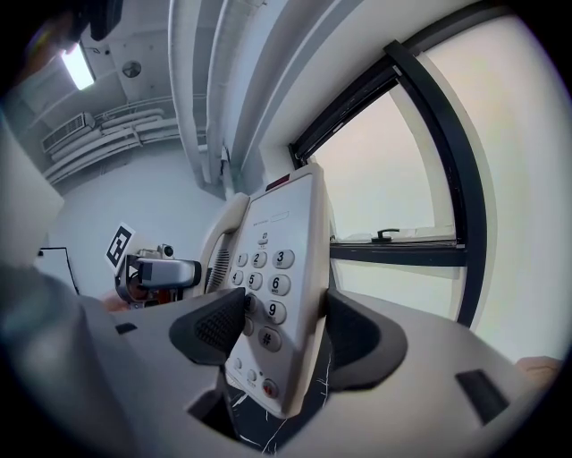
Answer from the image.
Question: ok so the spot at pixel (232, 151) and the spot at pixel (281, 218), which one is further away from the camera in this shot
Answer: The spot at pixel (232, 151).

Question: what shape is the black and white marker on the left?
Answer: Square

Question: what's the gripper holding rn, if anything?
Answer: It's holding a white corded-style telephone with a number keypad between its two black fingers.

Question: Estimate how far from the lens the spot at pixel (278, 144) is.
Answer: ~94.5 centimetres.

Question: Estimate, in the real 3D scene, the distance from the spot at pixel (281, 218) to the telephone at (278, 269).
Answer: ~4.0 centimetres.

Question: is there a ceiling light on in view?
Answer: Yes, at the upper left

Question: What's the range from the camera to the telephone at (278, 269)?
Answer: ~9.6 centimetres.

